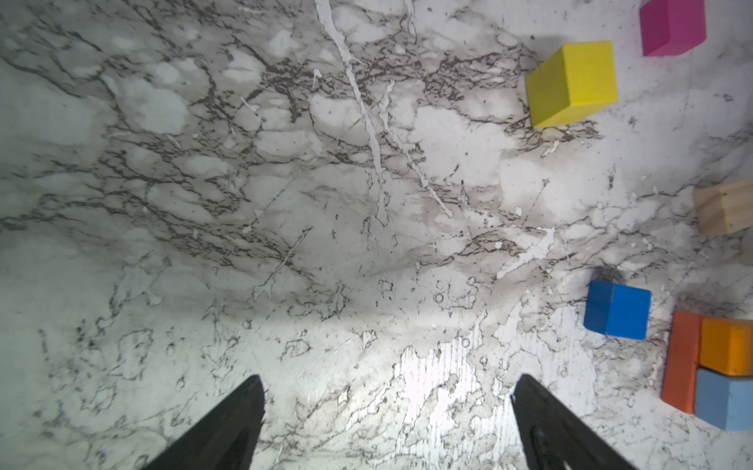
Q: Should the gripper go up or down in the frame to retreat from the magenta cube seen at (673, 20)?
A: Down.
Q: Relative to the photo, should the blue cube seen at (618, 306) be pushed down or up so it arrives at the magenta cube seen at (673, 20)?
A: Up.
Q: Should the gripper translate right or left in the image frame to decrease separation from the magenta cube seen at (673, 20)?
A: Right.
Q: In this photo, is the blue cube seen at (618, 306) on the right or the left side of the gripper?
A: Right.
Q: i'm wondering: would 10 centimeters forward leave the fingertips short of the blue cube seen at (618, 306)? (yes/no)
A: No.
